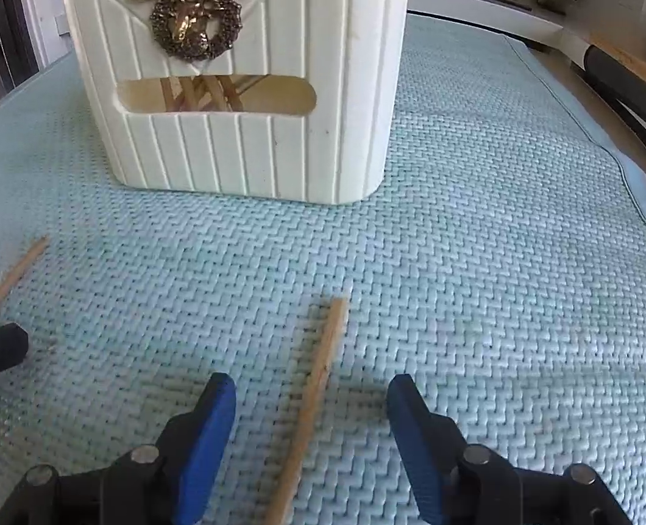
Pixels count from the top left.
Prompt: How far are the chopstick located at (309, 410) and the surface at (95, 39) from each other? (in centimetres) Round it. Number only.
Response: 18

Prompt: Which is nearer to the camera, would you say: the surface at (163, 93) or the chopstick located at (309, 410)?
Response: chopstick located at (309, 410)

Prompt: distance the surface at (100, 333) and the surface at (163, 93)
(in centimetres) Round it. Number only.
Response: 11

Prompt: How far from the camera would you say the surface at (152, 466) is? (in centimetres) Round it. Number only.
Response: 6

